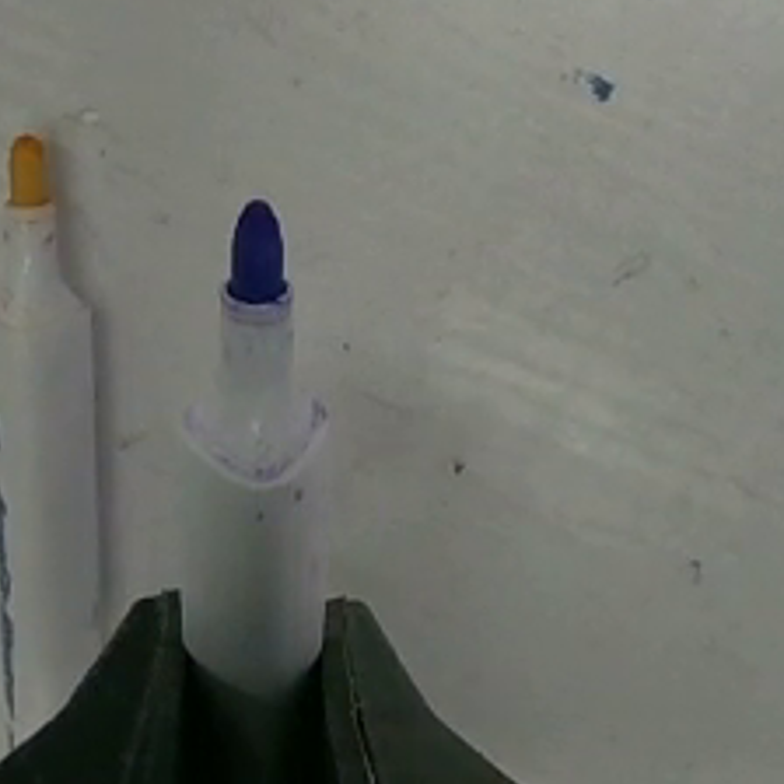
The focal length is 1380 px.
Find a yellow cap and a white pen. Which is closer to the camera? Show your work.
Yellow cap: pixel (33, 166), depth: about 15.4 cm
White pen: pixel (257, 558), depth: about 12.9 cm
Compare the depths: 12.9 < 15.4
Answer: white pen
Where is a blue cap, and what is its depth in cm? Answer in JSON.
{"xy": [264, 243], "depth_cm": 12.6}
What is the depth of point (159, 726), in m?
0.11
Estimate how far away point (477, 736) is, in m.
0.19
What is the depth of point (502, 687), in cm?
18.3
